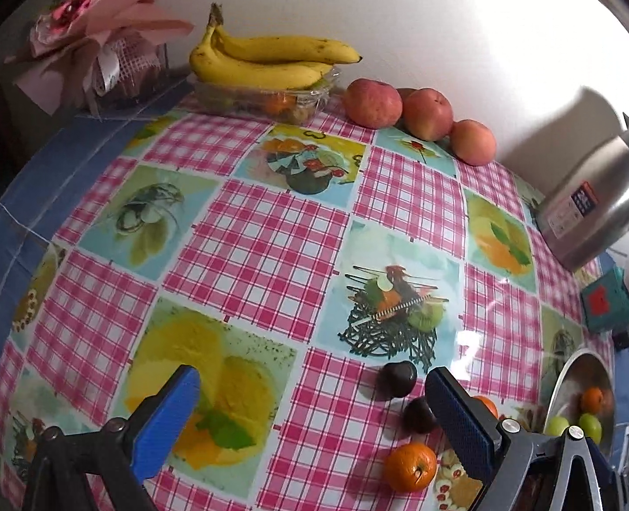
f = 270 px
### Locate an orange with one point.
(410,461)

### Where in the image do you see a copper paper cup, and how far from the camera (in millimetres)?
No copper paper cup visible

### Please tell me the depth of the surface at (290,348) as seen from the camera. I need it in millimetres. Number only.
178

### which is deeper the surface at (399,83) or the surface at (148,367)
surface at (399,83)

